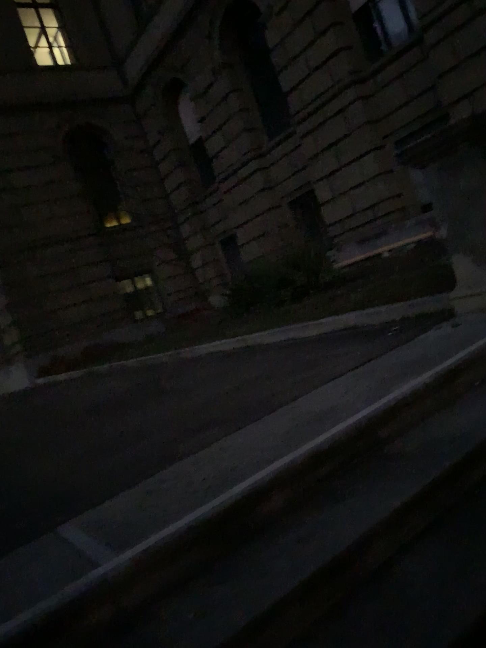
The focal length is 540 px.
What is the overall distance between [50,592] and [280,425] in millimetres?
1121

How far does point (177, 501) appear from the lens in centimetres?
181

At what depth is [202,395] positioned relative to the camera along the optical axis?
3.87 meters

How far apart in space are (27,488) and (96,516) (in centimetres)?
111

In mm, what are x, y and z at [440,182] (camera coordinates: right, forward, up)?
(1167, 3150, 791)

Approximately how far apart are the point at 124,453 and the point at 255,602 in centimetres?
171

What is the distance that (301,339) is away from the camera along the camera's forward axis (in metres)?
4.68

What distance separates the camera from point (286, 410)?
98.1 inches

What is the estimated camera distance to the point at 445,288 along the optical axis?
3.87m

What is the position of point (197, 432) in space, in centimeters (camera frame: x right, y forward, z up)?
(-23, 275, -59)

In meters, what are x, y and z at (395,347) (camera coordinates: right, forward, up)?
(0.88, 3.09, -0.17)

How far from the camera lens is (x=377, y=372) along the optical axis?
2.61m

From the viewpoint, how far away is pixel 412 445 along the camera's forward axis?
1958 mm

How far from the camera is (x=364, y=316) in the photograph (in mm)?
4281

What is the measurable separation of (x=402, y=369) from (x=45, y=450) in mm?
2689

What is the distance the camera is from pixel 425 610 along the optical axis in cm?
133
